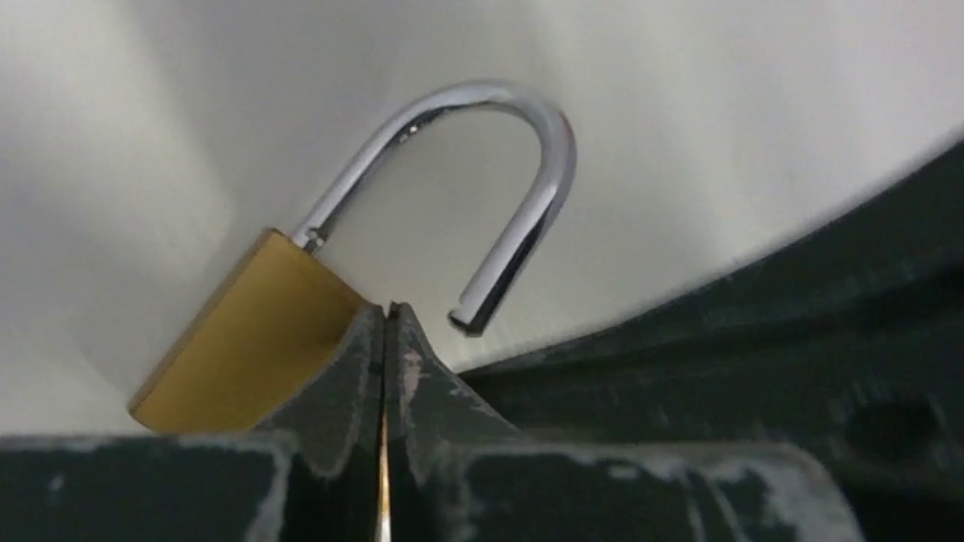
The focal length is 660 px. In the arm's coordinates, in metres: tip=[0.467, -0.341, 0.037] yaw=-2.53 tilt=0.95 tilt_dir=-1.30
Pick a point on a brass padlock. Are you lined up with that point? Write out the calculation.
Brass padlock: pixel (258, 344)
Spot straight below the gripper: (350, 305)
Offset right in the image ≈ -0.028 m
Offset up in the image ≈ -0.006 m
Image right, in the arm's axes = (cos(yaw), sin(yaw)) = (cos(-2.53), sin(-2.53)) = (-0.819, -0.574)
Image up, in the arm's axes = (-sin(yaw), cos(yaw)) = (0.574, -0.819)
Move = offset right * image right + offset up * image up = -0.028 * (-0.819, -0.574) + (-0.006) * (0.574, -0.819) = (0.019, 0.021) m
Goal = tip + move = (0.467, -0.341) + (0.019, 0.021) = (0.486, -0.320) m
Distance to move = sqrt(0.019^2 + 0.021^2) = 0.028 m
Lined up (within 0.02 m)? 0.028 >= 0.02, so no
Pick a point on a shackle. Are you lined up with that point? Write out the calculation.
Shackle: pixel (510, 99)
Spot straight below the gripper: (350, 305)
Offset right in the image ≈ 0.048 m
Offset up in the image ≈ 0.057 m
Image right, in the arm's axes = (cos(yaw), sin(yaw)) = (cos(-2.53), sin(-2.53)) = (-0.819, -0.574)
Image up, in the arm's axes = (-sin(yaw), cos(yaw)) = (0.574, -0.819)
Move = offset right * image right + offset up * image up = 0.048 * (-0.819, -0.574) + 0.057 * (0.574, -0.819) = (-0.007, -0.074) m
Goal = tip + move = (0.467, -0.341) + (-0.007, -0.074) = (0.460, -0.415) m
Distance to move = sqrt((-0.007)^2 + (-0.074)^2) = 0.074 m
Lined up (within 0.02 m)? 0.074 >= 0.02, so no
